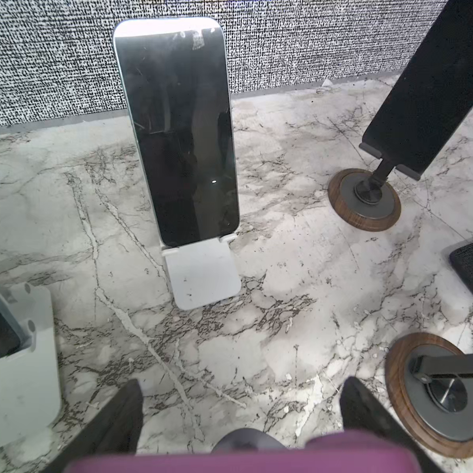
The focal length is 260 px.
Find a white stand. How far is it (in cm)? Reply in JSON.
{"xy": [204, 274], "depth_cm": 26.1}
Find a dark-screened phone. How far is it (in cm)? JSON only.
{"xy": [181, 135], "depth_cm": 18.9}
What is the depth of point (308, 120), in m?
0.408
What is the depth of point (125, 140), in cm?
34.6
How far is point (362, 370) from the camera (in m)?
0.240
